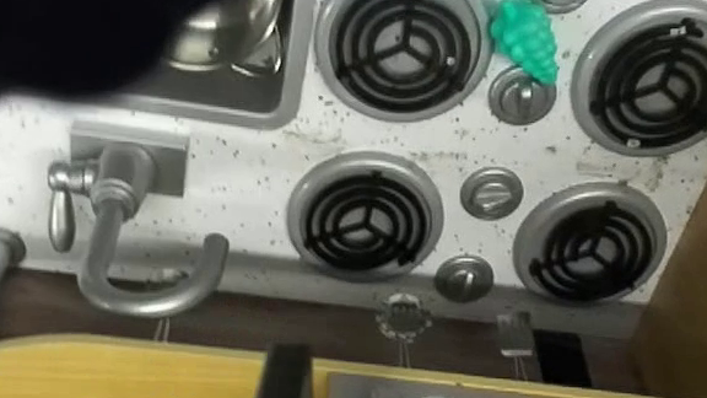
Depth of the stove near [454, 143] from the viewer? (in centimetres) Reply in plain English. Looks like 73.5 cm.
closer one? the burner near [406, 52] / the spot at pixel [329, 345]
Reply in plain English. That's the burner near [406, 52].
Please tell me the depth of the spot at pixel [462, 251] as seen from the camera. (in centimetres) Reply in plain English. Its depth is about 79.2 cm.
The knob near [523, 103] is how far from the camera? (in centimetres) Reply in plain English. Roughly 70.5 cm.
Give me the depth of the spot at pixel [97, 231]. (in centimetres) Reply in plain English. Roughly 69.1 cm.
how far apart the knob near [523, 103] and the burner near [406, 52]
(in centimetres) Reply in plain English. About 10.1 cm apart.
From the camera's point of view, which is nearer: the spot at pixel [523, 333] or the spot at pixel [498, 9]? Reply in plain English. The spot at pixel [498, 9].
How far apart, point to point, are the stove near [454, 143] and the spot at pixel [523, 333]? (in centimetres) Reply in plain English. Just about 19.4 cm.
